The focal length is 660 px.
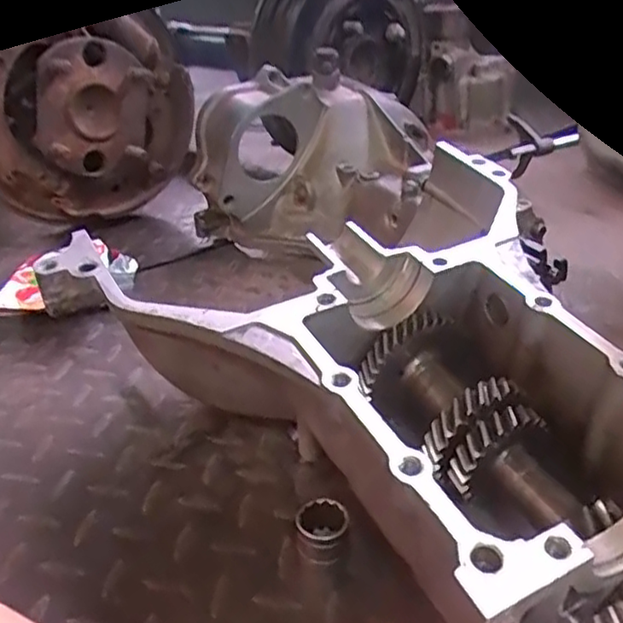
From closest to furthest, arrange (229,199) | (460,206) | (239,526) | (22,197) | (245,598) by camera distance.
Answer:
(245,598)
(239,526)
(460,206)
(229,199)
(22,197)

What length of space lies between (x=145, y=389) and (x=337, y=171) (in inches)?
11.10

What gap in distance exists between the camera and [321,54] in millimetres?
635

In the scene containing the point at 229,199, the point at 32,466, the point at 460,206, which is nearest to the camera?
the point at 32,466

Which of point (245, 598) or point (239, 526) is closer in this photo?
point (245, 598)

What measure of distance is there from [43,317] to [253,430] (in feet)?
0.747

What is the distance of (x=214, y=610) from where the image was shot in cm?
31.3

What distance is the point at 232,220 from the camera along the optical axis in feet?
2.129

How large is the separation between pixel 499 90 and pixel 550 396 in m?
0.773

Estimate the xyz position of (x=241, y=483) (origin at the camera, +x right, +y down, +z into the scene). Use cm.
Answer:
(-4.1, 10.0, 38.2)

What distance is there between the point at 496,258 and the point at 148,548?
24.0cm

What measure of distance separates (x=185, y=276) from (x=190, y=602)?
346mm

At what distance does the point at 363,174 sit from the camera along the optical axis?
602 millimetres

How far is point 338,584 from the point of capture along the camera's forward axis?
32.1cm

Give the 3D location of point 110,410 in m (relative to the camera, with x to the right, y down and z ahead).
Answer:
(-0.135, 0.067, 0.442)

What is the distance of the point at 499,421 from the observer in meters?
0.301

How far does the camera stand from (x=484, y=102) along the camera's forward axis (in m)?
0.992

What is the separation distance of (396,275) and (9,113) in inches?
18.38

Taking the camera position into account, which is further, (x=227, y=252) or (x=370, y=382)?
(x=227, y=252)

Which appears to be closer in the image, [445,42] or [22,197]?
[22,197]

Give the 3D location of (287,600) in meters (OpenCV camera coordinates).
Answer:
(-0.012, 0.139, 0.317)

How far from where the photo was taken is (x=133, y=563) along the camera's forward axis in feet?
1.102

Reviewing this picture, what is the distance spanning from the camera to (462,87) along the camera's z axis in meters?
0.968
